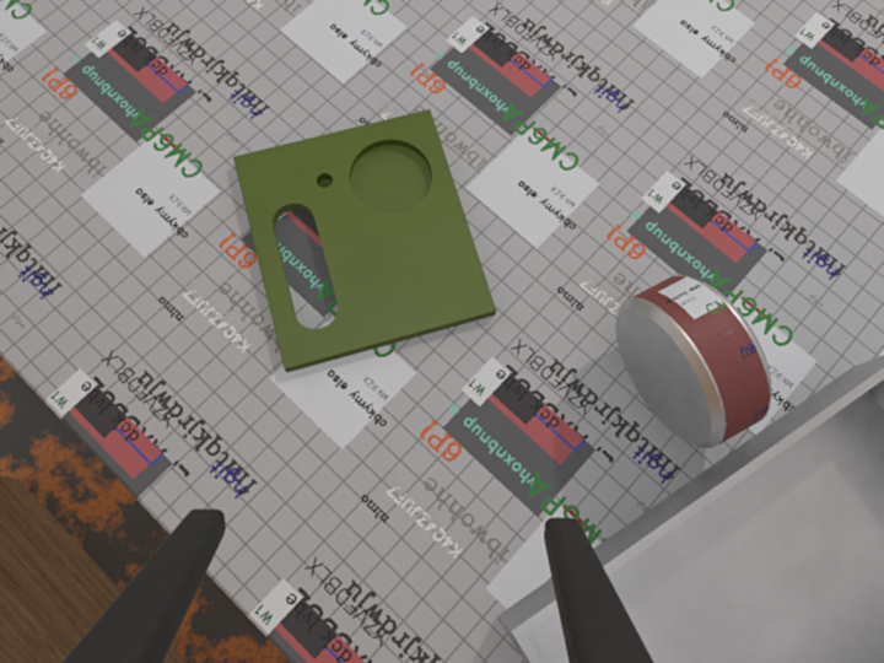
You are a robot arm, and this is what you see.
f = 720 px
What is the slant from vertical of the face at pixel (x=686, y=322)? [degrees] ~69°
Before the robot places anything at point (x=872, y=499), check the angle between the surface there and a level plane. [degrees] ~0°
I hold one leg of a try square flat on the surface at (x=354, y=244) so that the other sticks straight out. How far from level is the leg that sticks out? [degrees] ~90°
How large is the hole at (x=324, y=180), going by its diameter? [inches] ~0.4in
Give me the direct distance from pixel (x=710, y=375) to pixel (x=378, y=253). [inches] ~7.6in
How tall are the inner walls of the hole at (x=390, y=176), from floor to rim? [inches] ~0.3in
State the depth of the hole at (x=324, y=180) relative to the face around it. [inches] ~0.3in
